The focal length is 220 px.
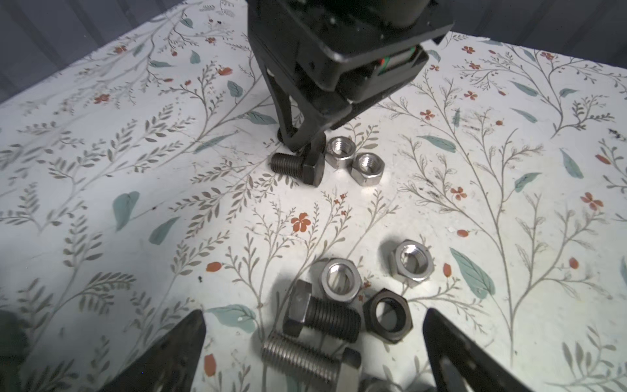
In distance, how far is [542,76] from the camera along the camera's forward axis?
25.6cm

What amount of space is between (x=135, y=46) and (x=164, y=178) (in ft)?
0.72

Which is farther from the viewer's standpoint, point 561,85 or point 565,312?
point 561,85

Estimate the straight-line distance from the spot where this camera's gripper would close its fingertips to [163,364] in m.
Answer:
0.05

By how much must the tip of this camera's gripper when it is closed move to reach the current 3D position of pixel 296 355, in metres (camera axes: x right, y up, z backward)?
(-0.008, -0.025, -0.017)

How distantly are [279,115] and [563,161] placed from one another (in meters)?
0.25

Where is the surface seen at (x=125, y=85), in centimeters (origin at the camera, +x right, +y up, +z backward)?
(-20.6, 11.3, -24.1)

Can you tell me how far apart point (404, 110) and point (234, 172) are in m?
0.18

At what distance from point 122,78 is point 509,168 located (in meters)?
0.40

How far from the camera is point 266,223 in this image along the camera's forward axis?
161mm

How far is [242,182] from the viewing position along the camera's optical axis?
0.18 meters

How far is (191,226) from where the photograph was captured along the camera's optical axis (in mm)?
160

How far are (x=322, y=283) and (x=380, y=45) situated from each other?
114 millimetres

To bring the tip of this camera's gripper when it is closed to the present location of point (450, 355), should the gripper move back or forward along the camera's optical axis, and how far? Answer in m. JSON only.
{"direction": "back", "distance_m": 0.017}

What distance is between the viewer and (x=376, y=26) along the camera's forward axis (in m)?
0.09

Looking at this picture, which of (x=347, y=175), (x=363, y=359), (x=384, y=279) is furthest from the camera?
(x=347, y=175)

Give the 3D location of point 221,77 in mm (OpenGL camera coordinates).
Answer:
(-104, 125, -249)

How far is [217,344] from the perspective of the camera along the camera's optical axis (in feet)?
0.41

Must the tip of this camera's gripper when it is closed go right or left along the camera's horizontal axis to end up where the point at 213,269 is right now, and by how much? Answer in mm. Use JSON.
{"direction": "left", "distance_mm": 65}

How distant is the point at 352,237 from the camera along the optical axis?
0.16 metres

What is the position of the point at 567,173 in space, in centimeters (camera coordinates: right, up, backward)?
(21.5, 1.8, -18.6)

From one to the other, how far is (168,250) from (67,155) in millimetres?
141

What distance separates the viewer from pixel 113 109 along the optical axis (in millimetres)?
221

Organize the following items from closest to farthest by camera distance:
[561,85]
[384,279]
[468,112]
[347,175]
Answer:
[384,279]
[347,175]
[468,112]
[561,85]

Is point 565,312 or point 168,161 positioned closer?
point 565,312

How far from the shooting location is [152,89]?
0.24m

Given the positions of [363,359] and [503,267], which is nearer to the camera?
[363,359]
